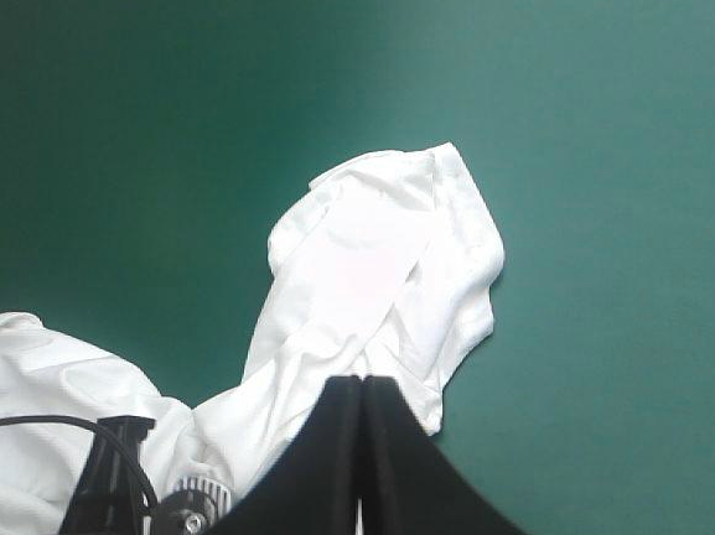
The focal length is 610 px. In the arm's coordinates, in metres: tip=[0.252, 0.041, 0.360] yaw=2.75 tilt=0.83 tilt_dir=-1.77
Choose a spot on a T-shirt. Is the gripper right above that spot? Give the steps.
T-shirt: at (368, 275)
Spot straight below the gripper: (444, 512)
Error right in the image: about -0.046 m
Error up in the image: about 0.153 m
Image right, in the arm's axes = (cos(yaw), sin(yaw)) = (cos(2.75), sin(2.75)) = (-0.924, 0.382)
Image up, in the arm's axes = (-sin(yaw), cos(yaw)) = (-0.382, -0.924)
Move = error right * image right + error up * image up = -0.046 * (-0.924, 0.382) + 0.153 * (-0.382, -0.924) = (-0.016, -0.159) m
New position = tip + move = (0.252, 0.041) + (-0.016, -0.159) = (0.236, -0.118) m
Distance to move = sqrt((-0.016)^2 + (-0.159)^2) = 0.160 m
Lined up (within 0.02 m)? 0.160 >= 0.02, so no
